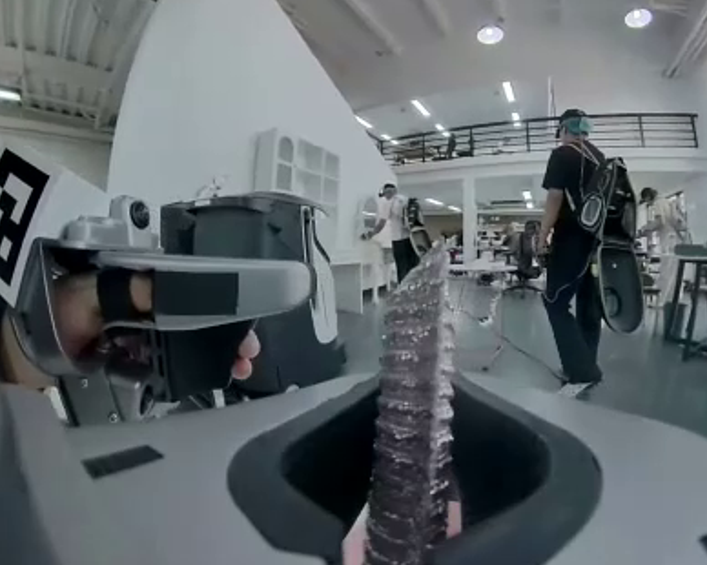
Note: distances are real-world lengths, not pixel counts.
Q1. Determine the distance from the spot at (252, 159) to the spot at (246, 168). Tell me briefly.
A1. Estimated: 0.11 metres.

Q2. Determine the distance from the spot at (485, 330) to the spot at (206, 208). Tell me briefly.
A2. Estimated: 2.33 metres.

Q3. Determine the distance from the spot at (516, 354) to the spot at (645, 336). Tell me briefly.
A3. Estimated: 1.31 metres.

Q4. Depth estimate for the spot at (392, 20), please. Tell me briefly.
A4. About 4.26 metres.

Q5. camera to the spot at (516, 354) distance pls
Tell me briefly.
A5. Looks like 1.78 metres.

Q6. The spot at (246, 168) is how far from the camera? Answer in a sentence.
A6. The camera is 2.42 metres from the spot at (246, 168).

Q7. Is the spot at (206, 208) further back in the scene than the spot at (252, 159)?
A7. No.

Q8. What distance separates the spot at (485, 330) from the camera? Tell me briefly.
A8. Maybe 2.34 metres.

